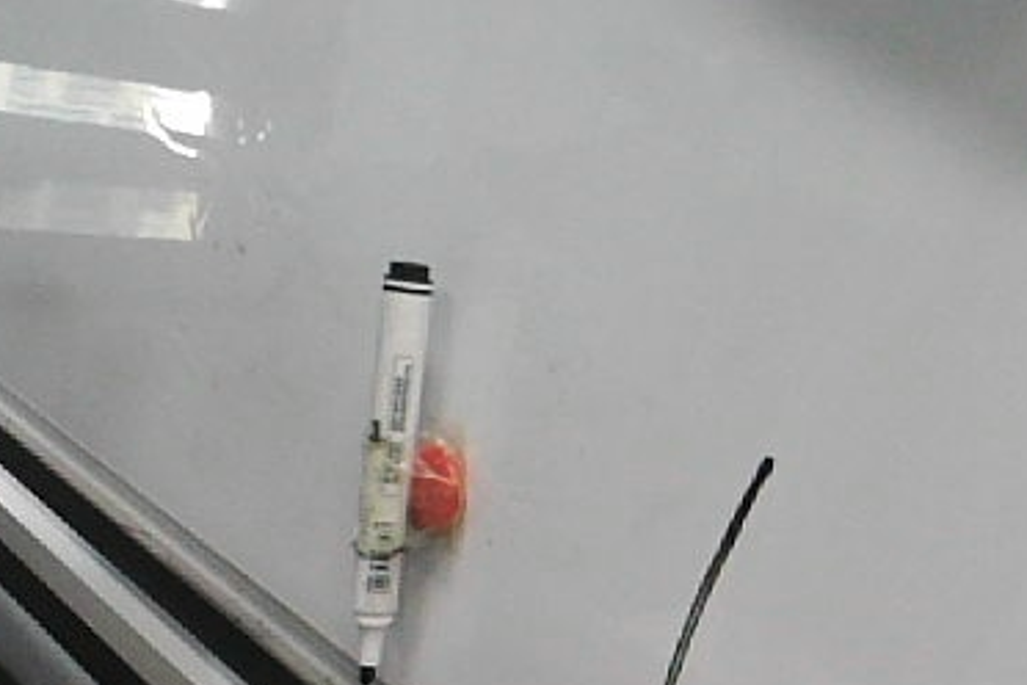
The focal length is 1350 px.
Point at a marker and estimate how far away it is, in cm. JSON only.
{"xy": [407, 307], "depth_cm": 41.1}
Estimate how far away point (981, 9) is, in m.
0.30
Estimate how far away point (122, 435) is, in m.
0.60
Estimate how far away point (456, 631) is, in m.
0.44
